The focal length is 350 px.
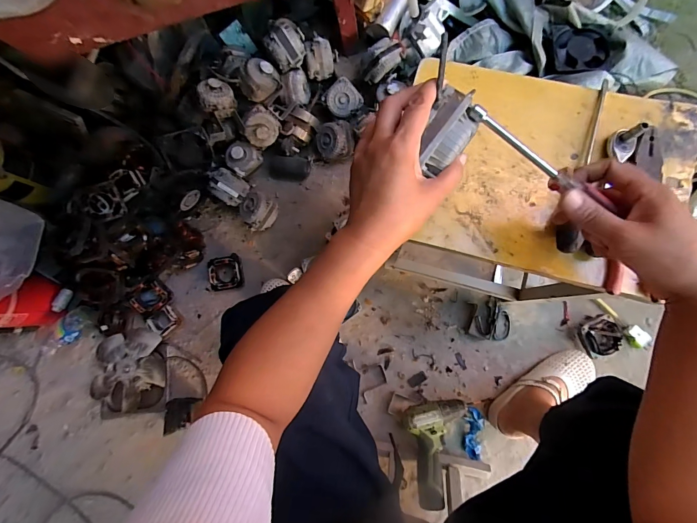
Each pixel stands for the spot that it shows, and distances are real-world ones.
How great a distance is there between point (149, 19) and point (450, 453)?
917 millimetres

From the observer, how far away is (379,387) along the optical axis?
80.7 centimetres

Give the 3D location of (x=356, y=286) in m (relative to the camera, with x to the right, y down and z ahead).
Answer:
(0.007, 0.022, 0.301)

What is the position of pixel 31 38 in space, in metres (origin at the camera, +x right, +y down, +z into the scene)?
(-0.309, -0.217, 0.338)

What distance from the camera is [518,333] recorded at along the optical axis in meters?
0.810

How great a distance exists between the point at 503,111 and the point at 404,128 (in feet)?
0.706

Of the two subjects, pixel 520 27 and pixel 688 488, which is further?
pixel 520 27

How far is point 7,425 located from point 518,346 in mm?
1315

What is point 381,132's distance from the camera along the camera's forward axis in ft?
0.978

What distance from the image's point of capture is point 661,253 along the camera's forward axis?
260mm

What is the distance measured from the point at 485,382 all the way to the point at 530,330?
0.164 meters

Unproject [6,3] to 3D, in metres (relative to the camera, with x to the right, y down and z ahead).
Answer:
(-0.256, -0.192, 0.260)

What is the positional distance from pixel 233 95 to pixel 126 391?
72.8cm

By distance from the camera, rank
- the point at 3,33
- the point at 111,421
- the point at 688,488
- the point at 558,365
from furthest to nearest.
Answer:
the point at 111,421
the point at 558,365
the point at 3,33
the point at 688,488

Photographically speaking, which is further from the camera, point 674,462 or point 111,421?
point 111,421

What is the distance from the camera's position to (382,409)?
0.795m

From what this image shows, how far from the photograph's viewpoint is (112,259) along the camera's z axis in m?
0.765

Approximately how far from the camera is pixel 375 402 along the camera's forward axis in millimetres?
795

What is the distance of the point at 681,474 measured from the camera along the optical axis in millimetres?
266

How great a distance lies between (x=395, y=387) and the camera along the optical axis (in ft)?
2.658

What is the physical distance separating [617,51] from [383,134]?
2.625ft

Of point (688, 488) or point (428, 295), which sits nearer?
point (688, 488)

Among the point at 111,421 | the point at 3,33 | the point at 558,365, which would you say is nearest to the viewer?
the point at 3,33
